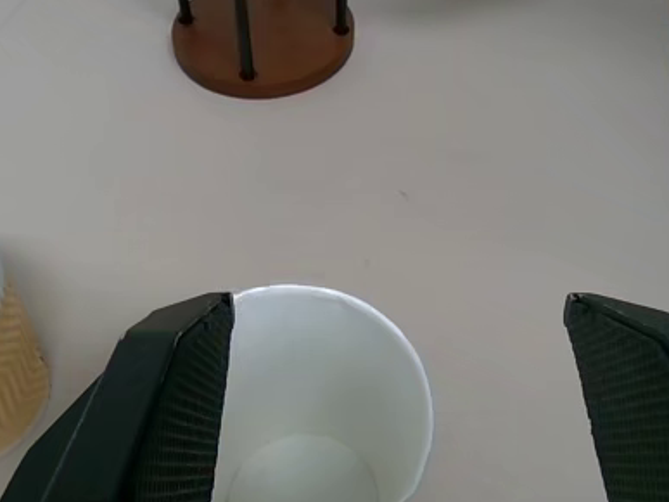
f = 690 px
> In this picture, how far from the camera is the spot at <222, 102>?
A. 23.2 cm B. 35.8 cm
B.
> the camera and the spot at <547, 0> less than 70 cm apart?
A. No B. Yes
B.
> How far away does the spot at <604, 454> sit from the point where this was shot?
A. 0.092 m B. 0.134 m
A.
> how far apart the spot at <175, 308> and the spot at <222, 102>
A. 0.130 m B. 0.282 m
B.
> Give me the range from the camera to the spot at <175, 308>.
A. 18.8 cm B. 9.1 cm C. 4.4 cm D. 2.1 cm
B.
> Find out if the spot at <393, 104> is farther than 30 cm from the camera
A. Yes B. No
A.
